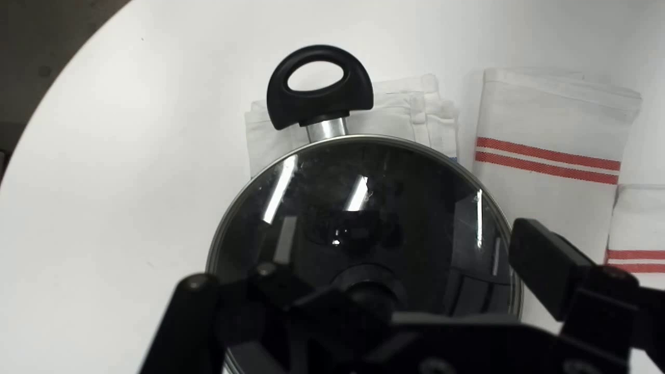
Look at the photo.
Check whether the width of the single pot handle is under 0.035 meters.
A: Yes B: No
B
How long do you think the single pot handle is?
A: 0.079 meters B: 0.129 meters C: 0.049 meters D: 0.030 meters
A
